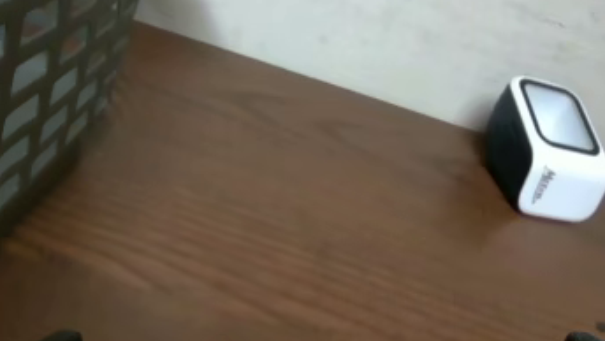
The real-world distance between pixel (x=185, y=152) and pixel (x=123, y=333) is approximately 17.4 cm.
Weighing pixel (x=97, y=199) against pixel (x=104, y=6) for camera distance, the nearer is pixel (x=104, y=6).
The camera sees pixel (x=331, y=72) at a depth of 62.2 cm.
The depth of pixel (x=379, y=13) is 58.4 cm.
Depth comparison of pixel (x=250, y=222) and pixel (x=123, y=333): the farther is pixel (x=250, y=222).
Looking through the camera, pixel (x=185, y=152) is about 43.4 cm away.
